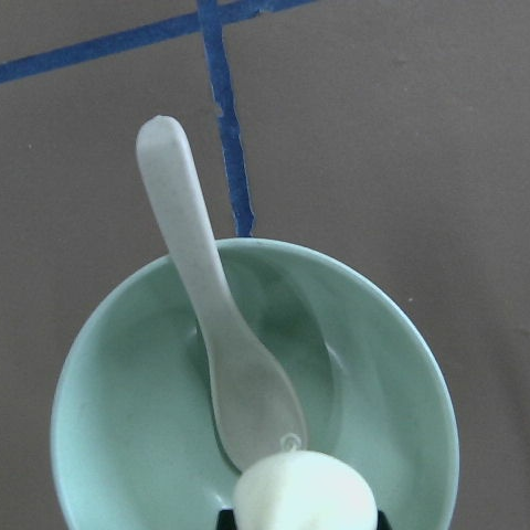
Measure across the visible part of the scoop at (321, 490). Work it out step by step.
Actual span ≈ 4.1 cm
Edges: (234, 490), (371, 490)
Span in the image = 371 − 234 = 137 px
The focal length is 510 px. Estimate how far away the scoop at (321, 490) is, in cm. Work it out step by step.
Depth = focal length × actual span ÷ span in the image = 510 × 4.1 ÷ 137 = 15.3 cm
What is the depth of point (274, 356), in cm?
20.9
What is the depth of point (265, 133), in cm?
23.0
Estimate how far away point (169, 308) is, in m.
0.194
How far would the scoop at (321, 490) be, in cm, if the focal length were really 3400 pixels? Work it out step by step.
Depth = focal length × actual span ÷ span in the image = 3400 × 4.1 ÷ 137 = 101.8 cm
